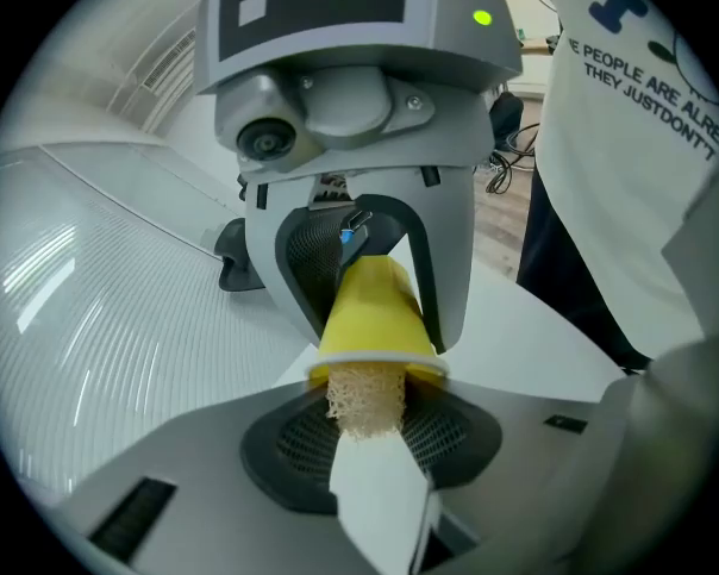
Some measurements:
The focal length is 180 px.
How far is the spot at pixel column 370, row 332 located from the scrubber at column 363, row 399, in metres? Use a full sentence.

Measured in 3D, the distance from the spot at pixel column 370, row 332 to the scrubber at column 363, row 399 is 0.028 m.

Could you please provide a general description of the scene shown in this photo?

The photo is a wide-angle view in which grey robotic gripper parts with dark mesh pads surround a yellow item and a tan, fibrous item. A glossy, ribbed white surface is visible on the left. A person wearing a light shirt with printed text stands on the right.

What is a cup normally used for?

It is normally used for holding beverages to drink.

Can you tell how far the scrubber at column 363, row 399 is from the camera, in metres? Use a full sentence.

The scrubber at column 363, row 399 sits 0.065 m from the camera.

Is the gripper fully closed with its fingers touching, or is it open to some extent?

Open to some extent, around an object.

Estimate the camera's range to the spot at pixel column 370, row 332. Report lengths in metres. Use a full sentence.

From the viewpoint of this photo, the spot at pixel column 370, row 332 is 0.078 m away.

